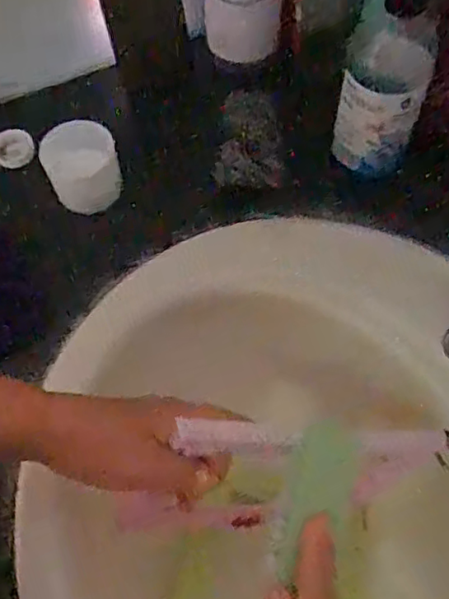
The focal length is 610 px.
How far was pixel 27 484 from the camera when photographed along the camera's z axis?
1.447 ft

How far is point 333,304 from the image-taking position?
523 mm

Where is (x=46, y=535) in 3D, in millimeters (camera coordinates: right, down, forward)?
(-130, 173, 439)

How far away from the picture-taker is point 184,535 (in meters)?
0.463

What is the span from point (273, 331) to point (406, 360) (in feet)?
0.361

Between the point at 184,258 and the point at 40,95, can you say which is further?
the point at 40,95

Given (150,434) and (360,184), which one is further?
(360,184)

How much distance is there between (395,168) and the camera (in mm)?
567

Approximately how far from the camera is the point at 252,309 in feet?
1.718

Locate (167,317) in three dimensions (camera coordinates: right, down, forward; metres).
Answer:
(-0.048, 0.015, 0.517)

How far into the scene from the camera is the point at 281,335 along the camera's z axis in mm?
516

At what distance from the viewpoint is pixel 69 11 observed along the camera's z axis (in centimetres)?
61.1

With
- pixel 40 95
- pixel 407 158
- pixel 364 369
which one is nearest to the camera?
pixel 364 369

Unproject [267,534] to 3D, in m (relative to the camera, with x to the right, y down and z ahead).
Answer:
(0.034, 0.185, 0.474)

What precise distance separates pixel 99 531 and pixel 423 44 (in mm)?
465

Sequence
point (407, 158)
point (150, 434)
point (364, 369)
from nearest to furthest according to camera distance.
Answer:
point (150, 434) → point (364, 369) → point (407, 158)

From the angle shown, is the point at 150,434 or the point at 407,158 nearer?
the point at 150,434

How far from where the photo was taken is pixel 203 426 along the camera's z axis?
0.378 m

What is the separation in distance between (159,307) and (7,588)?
241 millimetres

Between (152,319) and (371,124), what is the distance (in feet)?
0.825

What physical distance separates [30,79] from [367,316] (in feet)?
1.404

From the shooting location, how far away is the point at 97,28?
2.100ft

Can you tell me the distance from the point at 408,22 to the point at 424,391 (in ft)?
0.975
